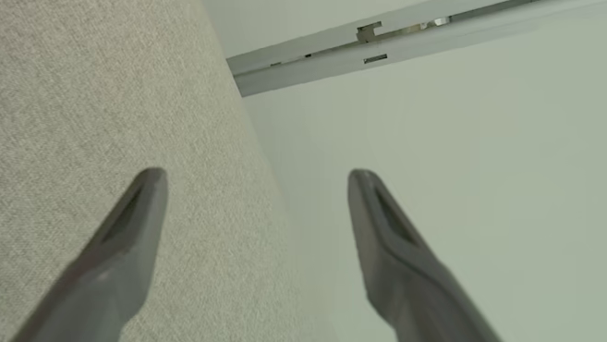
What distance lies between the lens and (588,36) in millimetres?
661

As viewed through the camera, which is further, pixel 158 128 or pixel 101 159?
pixel 158 128

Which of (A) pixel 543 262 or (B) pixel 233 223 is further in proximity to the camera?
(A) pixel 543 262

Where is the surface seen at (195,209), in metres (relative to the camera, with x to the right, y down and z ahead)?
(-0.068, 0.024, 0.281)

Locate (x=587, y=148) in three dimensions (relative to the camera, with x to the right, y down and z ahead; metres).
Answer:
(0.440, -0.036, 0.758)

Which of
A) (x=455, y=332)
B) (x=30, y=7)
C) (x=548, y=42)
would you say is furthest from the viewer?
(x=548, y=42)

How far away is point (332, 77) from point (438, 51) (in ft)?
0.512

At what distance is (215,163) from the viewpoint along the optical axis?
1.069 feet

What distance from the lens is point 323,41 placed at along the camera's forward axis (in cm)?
68.0

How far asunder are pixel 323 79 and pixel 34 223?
0.597 meters

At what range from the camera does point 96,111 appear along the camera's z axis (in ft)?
0.661

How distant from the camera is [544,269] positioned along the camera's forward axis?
2.967ft

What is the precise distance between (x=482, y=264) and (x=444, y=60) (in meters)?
0.427

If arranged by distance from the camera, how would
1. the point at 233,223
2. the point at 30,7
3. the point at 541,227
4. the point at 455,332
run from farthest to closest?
the point at 541,227, the point at 233,223, the point at 30,7, the point at 455,332

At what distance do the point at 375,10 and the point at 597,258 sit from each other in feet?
2.030

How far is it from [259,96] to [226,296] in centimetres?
48.4

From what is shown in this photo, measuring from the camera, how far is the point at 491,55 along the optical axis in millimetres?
684

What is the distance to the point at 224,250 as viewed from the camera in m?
0.313

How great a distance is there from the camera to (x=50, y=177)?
0.168m

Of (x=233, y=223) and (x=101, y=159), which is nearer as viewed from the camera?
(x=101, y=159)

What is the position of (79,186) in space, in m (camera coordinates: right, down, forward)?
(-0.095, 0.007, 0.183)

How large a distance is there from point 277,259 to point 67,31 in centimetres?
29.0

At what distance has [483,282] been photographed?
3.082 ft
